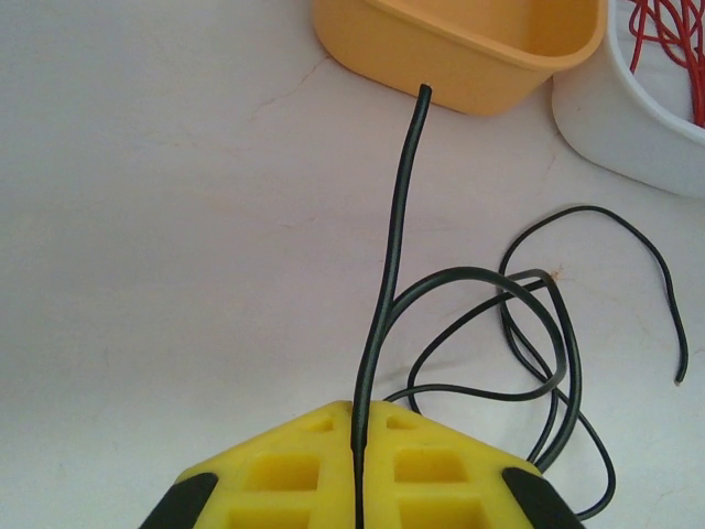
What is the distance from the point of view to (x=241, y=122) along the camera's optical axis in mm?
231

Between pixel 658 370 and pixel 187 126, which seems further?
pixel 658 370

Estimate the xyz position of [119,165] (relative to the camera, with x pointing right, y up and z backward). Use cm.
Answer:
(-11.3, 4.7, -20.8)

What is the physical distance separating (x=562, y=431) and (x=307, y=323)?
0.463 ft

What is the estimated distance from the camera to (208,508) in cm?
5.6

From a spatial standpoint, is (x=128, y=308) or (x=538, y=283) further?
(x=538, y=283)

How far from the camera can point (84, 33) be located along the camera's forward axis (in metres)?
0.223

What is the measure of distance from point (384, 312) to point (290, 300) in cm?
12.4

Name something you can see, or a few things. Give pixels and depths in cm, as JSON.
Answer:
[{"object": "rounded orange plastic tray", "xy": [463, 55], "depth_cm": 21.3}]

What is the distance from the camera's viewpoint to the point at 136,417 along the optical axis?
0.181m

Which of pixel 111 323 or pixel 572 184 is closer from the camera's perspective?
pixel 111 323

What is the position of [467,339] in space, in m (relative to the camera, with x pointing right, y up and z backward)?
(0.061, -0.040, -0.229)

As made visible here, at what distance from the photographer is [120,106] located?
0.711 feet

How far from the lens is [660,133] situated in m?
0.234

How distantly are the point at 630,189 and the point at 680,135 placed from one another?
6.5 cm

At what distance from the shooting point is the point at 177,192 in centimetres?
21.2

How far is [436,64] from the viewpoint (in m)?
0.225

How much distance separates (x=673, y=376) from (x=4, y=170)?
0.372 m
